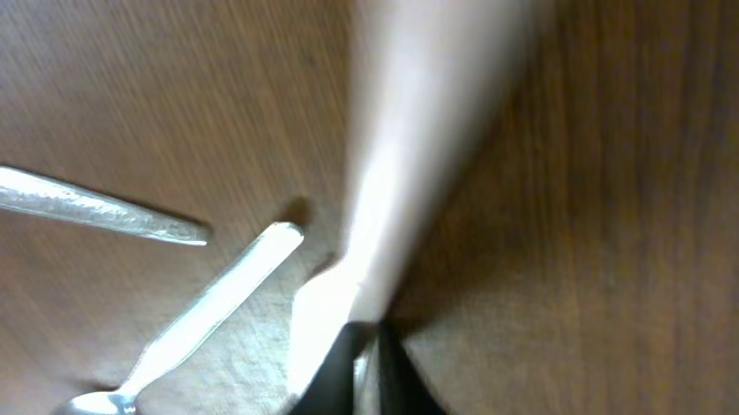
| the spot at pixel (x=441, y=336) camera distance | 0.096 m |
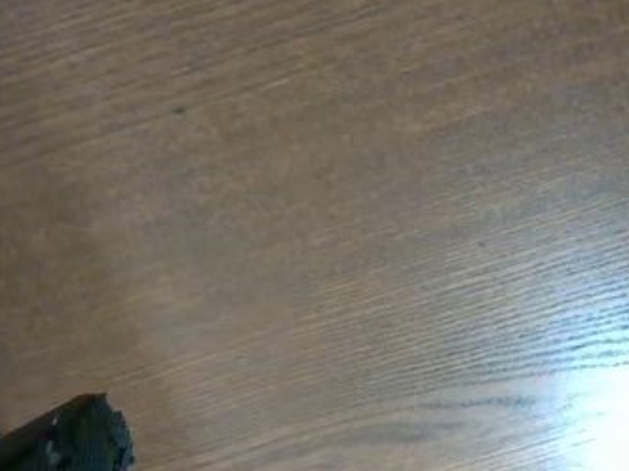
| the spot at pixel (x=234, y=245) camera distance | 0.265 m |
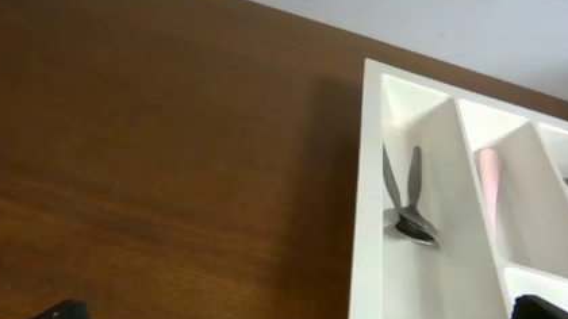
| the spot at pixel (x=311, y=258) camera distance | 0.292 m |
